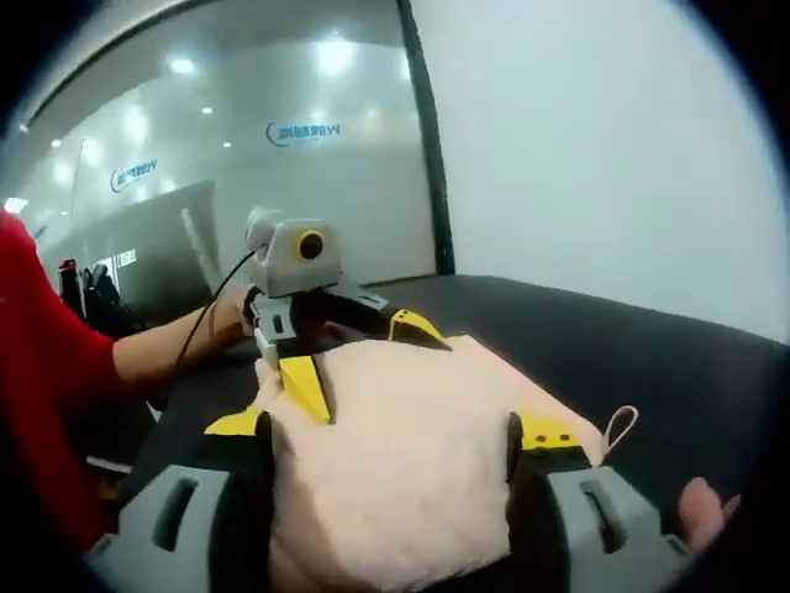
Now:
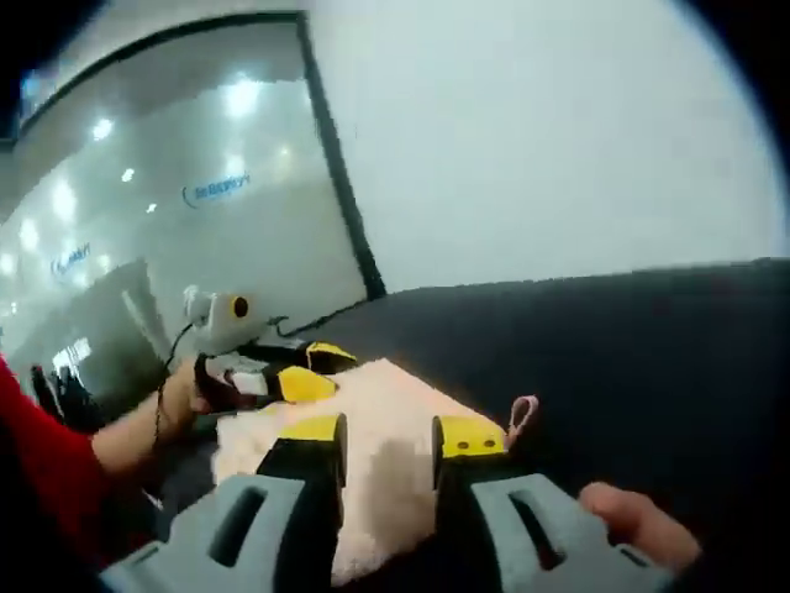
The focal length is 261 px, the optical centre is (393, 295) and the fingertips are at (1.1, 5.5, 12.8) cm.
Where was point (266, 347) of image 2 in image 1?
[337, 298]
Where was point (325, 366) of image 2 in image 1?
[411, 340]
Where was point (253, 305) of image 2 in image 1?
[328, 248]
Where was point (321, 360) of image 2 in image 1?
[408, 334]
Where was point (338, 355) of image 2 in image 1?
[428, 333]
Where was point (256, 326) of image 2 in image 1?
[324, 273]
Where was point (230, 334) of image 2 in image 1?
[289, 275]
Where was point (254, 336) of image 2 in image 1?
[323, 283]
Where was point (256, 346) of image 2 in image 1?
[324, 294]
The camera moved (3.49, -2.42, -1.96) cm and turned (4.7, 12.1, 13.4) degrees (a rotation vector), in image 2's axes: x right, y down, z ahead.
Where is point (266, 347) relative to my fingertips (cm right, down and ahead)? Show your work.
In image 1: (337, 298)
Lens distortion: too large to triangulate
Depth ≈ 27.2 cm
Right of the camera ≈ -14.8 cm
Down from the camera ≈ 6.0 cm
Offset = (right, down, depth) - fingertips = (-14.8, 6.0, 27.2) - (1.1, 5.5, 12.8) = (-15.9, 0.5, 14.4) cm
Would the fingertips close on that exact spot? no
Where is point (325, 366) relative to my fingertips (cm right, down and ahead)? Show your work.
In image 1: (411, 340)
Lens distortion: too large to triangulate
Depth ≈ 27.4 cm
Right of the camera ≈ -7.6 cm
Down from the camera ≈ 7.8 cm
Offset = (right, down, depth) - fingertips = (-7.6, 7.8, 27.4) - (1.1, 5.5, 12.8) = (-8.7, 2.3, 14.6) cm
Would the fingertips close on that exact spot? no
